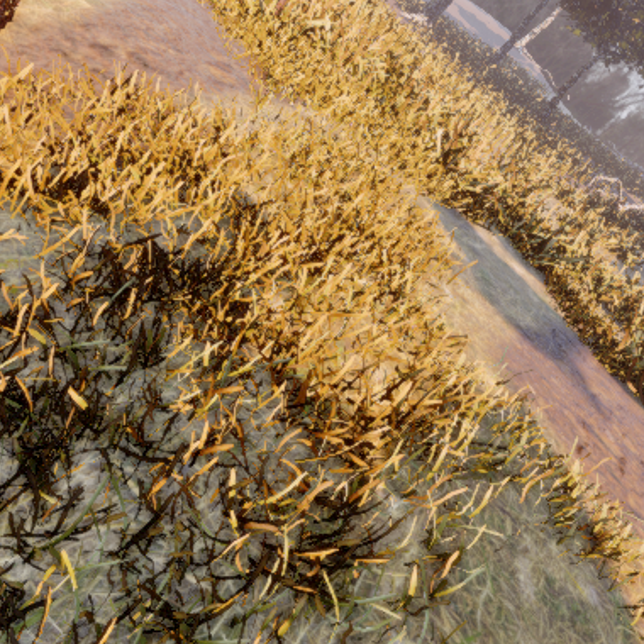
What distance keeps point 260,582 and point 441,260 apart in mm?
5040

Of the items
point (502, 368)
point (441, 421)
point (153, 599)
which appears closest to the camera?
point (153, 599)

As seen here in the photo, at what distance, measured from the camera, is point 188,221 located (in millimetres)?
4880

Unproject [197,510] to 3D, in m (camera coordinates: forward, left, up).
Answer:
(2.90, 0.63, -0.94)

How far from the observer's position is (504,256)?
1013cm

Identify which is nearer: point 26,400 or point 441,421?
point 26,400

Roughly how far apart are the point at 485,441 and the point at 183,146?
395 centimetres

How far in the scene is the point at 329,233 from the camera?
18.2 feet

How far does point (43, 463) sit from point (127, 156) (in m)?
3.10

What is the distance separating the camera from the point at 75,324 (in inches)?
137

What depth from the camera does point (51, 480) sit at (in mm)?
3014

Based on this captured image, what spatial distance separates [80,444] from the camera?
3.20m

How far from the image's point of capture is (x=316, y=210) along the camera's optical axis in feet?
18.8

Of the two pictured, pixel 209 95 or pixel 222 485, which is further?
pixel 209 95

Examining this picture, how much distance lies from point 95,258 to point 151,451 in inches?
65.7

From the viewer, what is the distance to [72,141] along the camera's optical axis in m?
4.84

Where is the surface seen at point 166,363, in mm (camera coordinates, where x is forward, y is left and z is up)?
(3779, 1049, -260)

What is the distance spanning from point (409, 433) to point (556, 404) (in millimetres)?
3733

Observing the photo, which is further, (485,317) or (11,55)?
(485,317)

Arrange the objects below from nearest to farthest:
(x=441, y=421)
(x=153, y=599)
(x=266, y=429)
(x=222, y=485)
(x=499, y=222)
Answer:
(x=153, y=599) < (x=222, y=485) < (x=266, y=429) < (x=441, y=421) < (x=499, y=222)

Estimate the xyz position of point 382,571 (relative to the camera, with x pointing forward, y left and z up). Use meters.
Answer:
(3.23, -0.34, -1.38)

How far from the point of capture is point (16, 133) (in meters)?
4.71

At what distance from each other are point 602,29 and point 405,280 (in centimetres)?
3654
